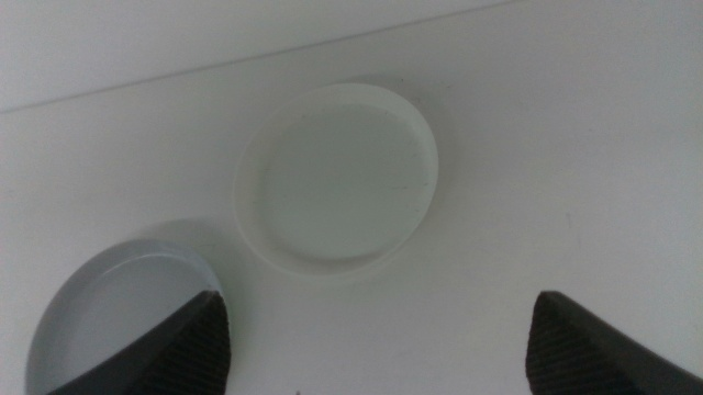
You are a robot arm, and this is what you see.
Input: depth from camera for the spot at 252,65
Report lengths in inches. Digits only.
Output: 21.0
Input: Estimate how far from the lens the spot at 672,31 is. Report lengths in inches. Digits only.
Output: 16.3
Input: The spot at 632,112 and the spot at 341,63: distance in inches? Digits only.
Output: 10.4
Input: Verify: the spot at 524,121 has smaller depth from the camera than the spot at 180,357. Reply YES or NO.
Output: NO
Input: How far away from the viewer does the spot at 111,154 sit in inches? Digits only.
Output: 21.2
